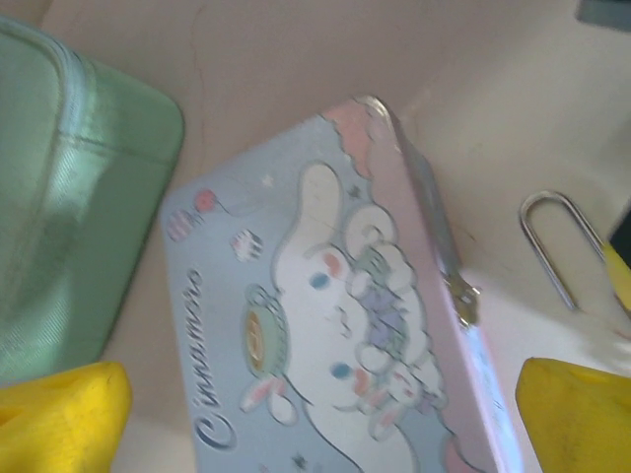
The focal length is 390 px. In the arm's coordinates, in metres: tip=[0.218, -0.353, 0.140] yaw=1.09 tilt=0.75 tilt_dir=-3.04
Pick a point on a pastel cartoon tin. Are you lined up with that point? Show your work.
Pastel cartoon tin: at (325, 316)
Where the gripper would land if lowered vertically: (385, 353)
Offset right in the picture ≈ -0.023 m
Offset up in the picture ≈ 0.013 m
Picture right, in the arm's axes = (cos(yaw), sin(yaw)) = (cos(1.09), sin(1.09)) = (0.462, 0.887)
Picture up, in the arm's axes = (-sin(yaw), cos(yaw)) = (-0.887, 0.462)
Move = offset right * picture right + offset up * picture up = -0.023 * (0.462, 0.887) + 0.013 * (-0.887, 0.462) = (-0.022, -0.014) m
New position = tip + move = (0.218, -0.353) + (-0.022, -0.014) = (0.196, -0.367) m
Length of the move = sqrt((-0.022)^2 + (-0.014)^2) = 0.026 m
Lined up (within 0.02 m)? 0.026 >= 0.02, so no
